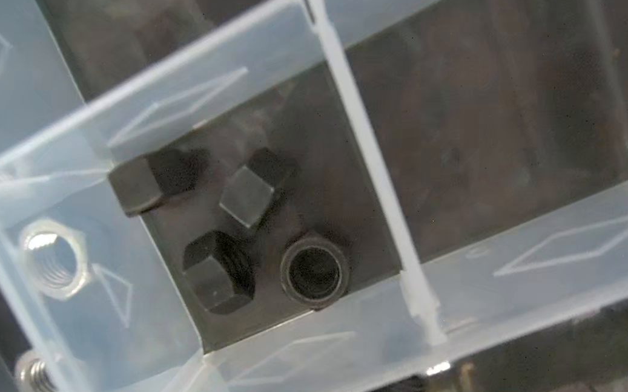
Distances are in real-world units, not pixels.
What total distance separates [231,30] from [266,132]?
5.9 cm

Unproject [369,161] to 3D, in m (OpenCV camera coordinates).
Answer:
(0.010, -0.005, 0.071)

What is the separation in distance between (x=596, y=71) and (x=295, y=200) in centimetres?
9.2

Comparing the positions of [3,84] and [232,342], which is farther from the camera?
[232,342]

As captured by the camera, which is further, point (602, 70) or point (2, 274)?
point (602, 70)

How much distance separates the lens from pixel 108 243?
11.2 centimetres

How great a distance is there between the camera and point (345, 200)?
0.128 m

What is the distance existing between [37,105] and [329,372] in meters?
0.097

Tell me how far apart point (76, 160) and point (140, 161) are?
0.017 metres

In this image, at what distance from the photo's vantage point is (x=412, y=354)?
7.4 cm

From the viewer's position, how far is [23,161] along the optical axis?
3.16 inches

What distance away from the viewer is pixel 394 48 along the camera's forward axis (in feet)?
0.405

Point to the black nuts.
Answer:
[251,196]

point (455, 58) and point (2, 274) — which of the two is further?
point (455, 58)

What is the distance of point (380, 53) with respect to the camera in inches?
4.88

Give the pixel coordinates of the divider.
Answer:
[391,298]

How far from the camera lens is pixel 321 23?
70 millimetres

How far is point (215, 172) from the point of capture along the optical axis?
0.132 meters

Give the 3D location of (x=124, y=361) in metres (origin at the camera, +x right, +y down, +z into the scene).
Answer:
(-0.047, 0.038, 0.098)
